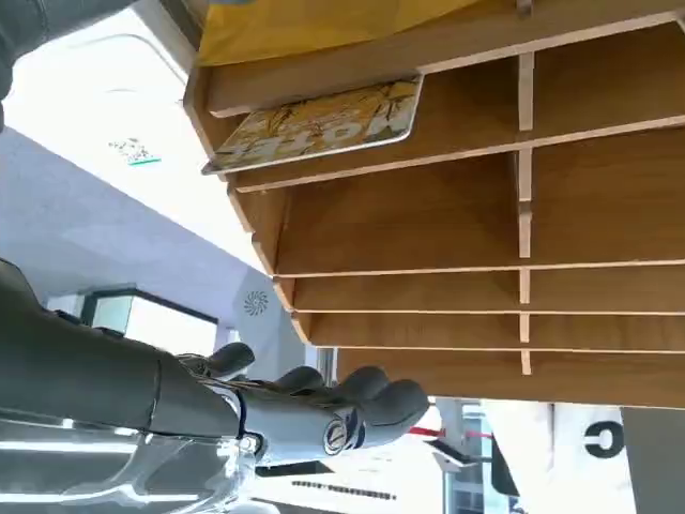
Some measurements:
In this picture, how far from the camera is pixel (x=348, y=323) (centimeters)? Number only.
23.3
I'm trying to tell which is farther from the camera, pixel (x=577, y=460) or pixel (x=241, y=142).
pixel (x=577, y=460)
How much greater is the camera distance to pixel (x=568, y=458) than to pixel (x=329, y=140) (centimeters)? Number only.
78.8
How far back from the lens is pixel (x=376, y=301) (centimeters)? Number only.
20.7
